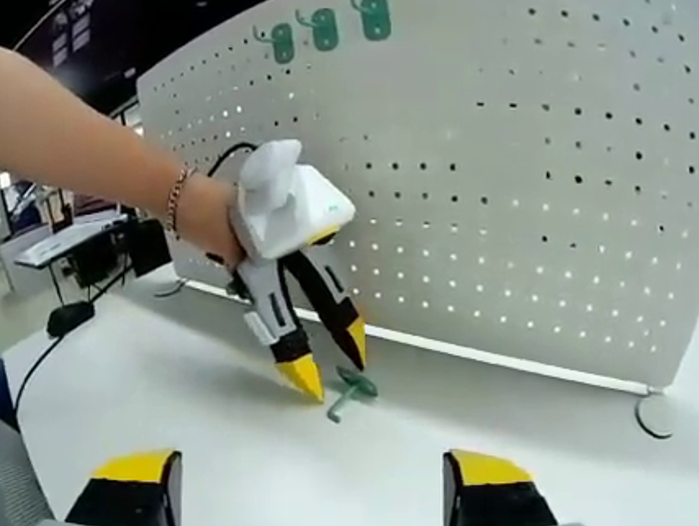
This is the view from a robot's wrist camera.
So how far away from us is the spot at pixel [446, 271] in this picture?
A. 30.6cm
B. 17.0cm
A
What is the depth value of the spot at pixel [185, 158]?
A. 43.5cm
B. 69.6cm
A
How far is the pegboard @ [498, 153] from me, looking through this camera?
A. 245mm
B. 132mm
A
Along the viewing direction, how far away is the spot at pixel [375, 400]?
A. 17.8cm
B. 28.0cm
B
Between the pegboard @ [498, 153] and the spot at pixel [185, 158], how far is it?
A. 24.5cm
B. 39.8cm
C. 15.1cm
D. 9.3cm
B
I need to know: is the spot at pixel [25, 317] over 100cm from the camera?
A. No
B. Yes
B
